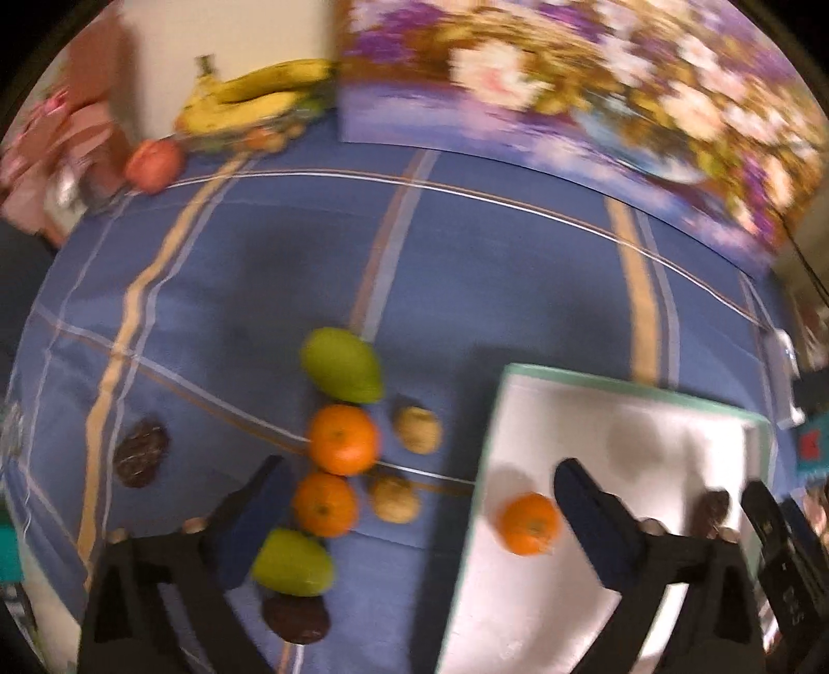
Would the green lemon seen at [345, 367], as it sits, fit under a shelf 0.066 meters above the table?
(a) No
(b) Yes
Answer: b
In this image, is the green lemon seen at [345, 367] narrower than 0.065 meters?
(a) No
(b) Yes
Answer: b
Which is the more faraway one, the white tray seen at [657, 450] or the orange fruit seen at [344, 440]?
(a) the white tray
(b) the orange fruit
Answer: a
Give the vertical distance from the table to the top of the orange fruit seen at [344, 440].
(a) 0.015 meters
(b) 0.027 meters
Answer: b
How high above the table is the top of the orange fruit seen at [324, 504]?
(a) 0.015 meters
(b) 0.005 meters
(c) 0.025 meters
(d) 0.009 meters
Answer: c
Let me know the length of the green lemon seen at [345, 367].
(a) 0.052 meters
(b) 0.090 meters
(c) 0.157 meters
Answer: a
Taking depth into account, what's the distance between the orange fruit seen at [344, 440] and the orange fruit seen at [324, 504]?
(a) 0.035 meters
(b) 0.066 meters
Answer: a
